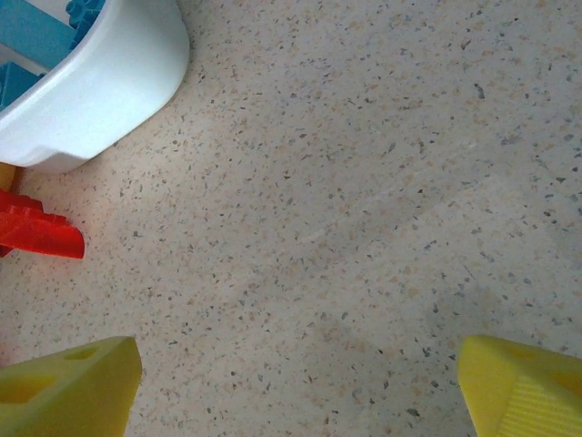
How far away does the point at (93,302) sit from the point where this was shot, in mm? Depth: 211 mm.
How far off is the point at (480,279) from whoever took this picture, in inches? 5.3 in.
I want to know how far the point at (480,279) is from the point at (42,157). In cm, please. Looks like 24.2 cm.
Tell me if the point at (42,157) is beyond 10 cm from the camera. Yes
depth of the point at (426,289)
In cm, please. It's about 14.1 cm away.
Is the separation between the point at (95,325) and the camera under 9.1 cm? No
